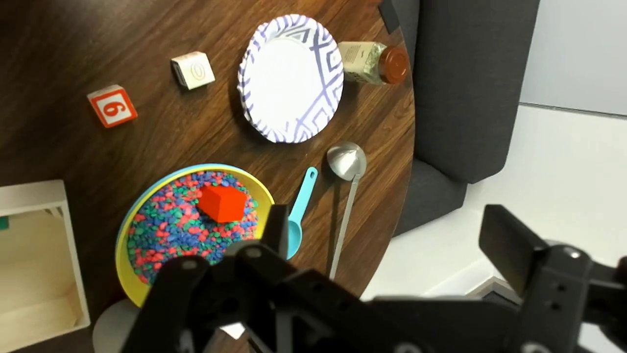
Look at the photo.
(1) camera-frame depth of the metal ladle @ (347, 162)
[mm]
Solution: approx. 526 millimetres
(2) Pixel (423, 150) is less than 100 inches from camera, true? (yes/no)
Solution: yes
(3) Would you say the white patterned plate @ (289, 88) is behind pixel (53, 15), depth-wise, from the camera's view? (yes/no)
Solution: yes
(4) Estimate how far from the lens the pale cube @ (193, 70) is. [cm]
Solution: approx. 37.1 centimetres
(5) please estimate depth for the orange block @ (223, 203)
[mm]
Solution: approx. 365 millimetres
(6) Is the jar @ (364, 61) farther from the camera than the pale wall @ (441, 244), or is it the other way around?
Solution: the pale wall
